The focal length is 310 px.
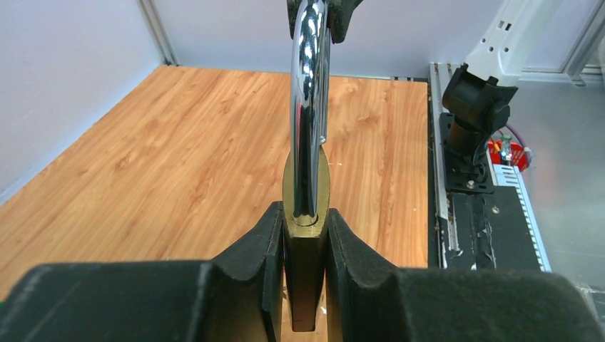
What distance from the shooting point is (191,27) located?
81.9 centimetres

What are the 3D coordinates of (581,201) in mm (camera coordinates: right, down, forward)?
(404, 41, 449)

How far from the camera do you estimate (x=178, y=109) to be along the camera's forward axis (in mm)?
691

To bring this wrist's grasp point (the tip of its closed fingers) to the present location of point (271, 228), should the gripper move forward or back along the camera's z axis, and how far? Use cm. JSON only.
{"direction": "back", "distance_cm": 4.2}

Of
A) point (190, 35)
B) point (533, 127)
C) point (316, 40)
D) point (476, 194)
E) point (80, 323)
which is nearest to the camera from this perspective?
point (80, 323)

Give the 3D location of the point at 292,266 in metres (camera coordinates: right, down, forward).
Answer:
(-0.005, 0.030, 0.099)

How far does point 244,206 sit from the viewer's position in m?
0.490

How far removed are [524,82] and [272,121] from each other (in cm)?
55.9

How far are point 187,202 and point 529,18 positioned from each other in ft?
1.749

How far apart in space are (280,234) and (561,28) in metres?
0.810

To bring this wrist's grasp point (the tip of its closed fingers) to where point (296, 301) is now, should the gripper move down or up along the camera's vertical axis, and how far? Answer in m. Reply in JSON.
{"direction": "down", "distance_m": 0.026}

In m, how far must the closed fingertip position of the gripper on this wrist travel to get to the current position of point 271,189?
0.364

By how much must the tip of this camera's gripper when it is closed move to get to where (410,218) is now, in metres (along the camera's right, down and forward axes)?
(0.152, 0.047, 0.304)

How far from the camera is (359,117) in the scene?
0.626 m

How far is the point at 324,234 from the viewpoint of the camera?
0.098 metres

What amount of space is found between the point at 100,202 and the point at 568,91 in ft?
3.061

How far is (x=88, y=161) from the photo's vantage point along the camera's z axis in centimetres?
59.1

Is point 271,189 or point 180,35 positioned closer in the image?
point 271,189

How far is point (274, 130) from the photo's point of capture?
0.616 metres

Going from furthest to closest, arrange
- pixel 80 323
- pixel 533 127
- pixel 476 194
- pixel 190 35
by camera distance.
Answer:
pixel 190 35, pixel 533 127, pixel 476 194, pixel 80 323

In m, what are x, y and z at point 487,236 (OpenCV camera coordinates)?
(0.247, 0.086, 0.420)

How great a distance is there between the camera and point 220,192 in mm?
513

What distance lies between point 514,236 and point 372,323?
1.532 feet

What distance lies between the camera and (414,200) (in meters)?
0.474

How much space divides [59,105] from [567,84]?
1060 mm

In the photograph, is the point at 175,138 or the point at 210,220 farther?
the point at 175,138
